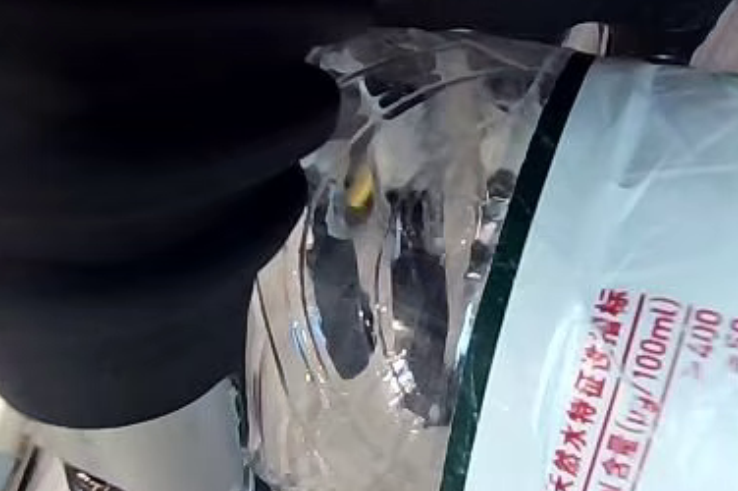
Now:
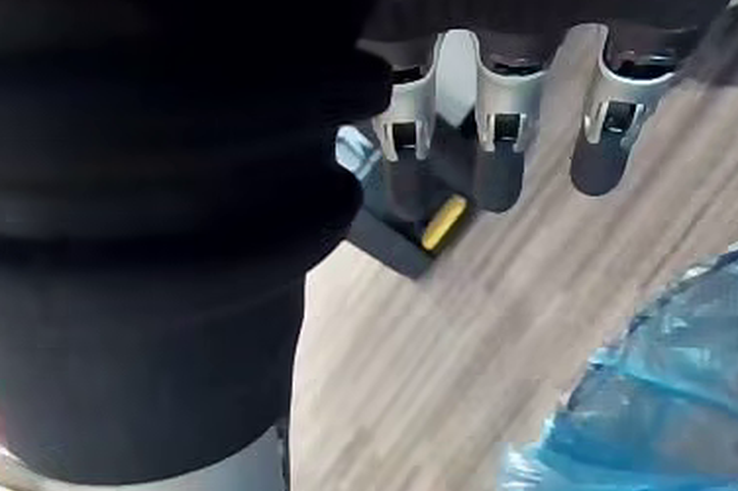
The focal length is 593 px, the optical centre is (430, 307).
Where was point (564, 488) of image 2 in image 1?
hidden
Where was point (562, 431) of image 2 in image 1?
hidden
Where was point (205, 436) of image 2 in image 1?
on the gripper
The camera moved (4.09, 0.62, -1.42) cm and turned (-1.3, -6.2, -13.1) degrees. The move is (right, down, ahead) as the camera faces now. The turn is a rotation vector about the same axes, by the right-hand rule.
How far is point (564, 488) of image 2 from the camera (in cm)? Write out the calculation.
In image 1: hidden, so can't triangulate
Depth ≈ 29.4 cm
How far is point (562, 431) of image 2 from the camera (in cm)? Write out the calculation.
In image 1: hidden, so can't triangulate
Depth ≈ 30.3 cm
